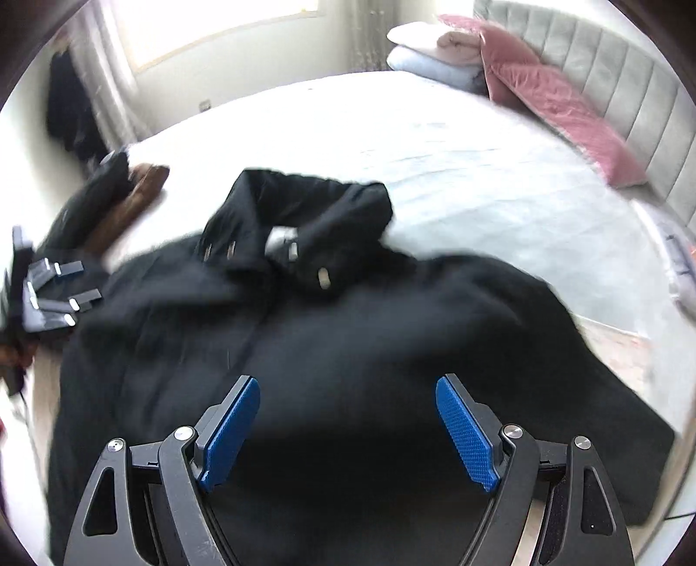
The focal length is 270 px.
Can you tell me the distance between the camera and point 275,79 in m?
1.408

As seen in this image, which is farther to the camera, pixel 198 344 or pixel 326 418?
pixel 198 344

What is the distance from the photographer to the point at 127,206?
42.4 cm

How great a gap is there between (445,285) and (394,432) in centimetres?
14.3

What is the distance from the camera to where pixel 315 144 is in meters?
0.523

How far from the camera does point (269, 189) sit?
31.9 centimetres

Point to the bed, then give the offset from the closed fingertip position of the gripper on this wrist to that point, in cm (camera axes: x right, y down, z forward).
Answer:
(435, 143), offset (19.5, -39.7, 38.1)

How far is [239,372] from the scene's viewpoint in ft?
0.726

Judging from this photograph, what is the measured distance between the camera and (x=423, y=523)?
155 mm

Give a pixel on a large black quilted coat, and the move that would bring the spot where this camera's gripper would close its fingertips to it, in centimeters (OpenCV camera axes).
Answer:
(348, 348), offset (-0.2, 0.1, 9.1)

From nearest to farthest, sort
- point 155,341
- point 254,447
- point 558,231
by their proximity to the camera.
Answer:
1. point 254,447
2. point 155,341
3. point 558,231

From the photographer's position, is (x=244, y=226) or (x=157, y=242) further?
(x=157, y=242)

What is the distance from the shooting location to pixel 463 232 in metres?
0.356

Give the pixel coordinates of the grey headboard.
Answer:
[630,87]

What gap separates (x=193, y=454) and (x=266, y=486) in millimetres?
147

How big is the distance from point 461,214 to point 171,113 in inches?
82.42

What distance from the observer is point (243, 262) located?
27.2 cm

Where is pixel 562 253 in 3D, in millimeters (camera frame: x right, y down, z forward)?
(351, -81, 332)

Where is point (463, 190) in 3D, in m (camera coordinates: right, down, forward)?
(0.202, -0.197, 0.411)

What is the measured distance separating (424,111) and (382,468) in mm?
862
